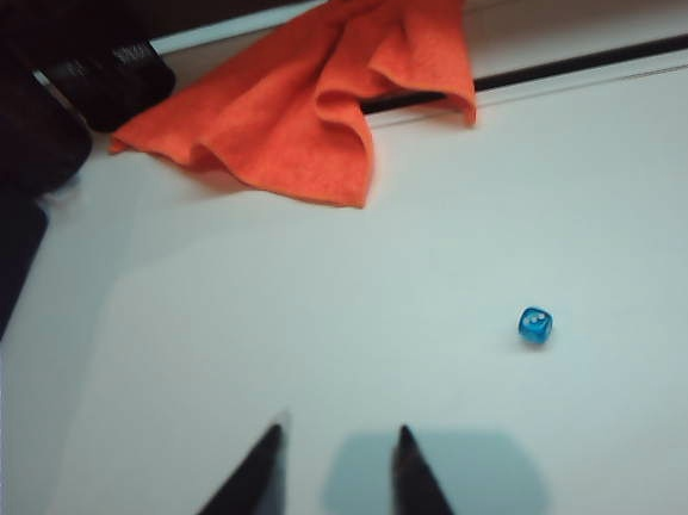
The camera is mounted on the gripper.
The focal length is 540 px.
**Question:** sideways move needed to align with the blue die? A rough figure will do. Answer in a sentence.
**Answer:** The horizontal offset in the image from the tool tip to the blue die is 0.07 meters right.

**Question:** Compute the distance along the gripper's forward axis from the finger tips to the crumpled orange cloth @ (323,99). A rough figure will do. Answer in a sentence.
**Answer:** The along-axis distance from the fingertips to the crumpled orange cloth works out to 0.28 meters.

**Question:** how much further forward from fingertips to the blue die
A rough figure will do. Answer in a sentence.
**Answer:** Looking down the gripper's axis, the fingertips are behind the blue die by 0.12 meters.

**Question:** distance left right from fingers to the crumpled orange cloth? A rough figure will do. Answer in a sentence.
**Answer:** The left/right gap between the gripper fingers and the crumpled orange cloth measures 0.04 meters left.

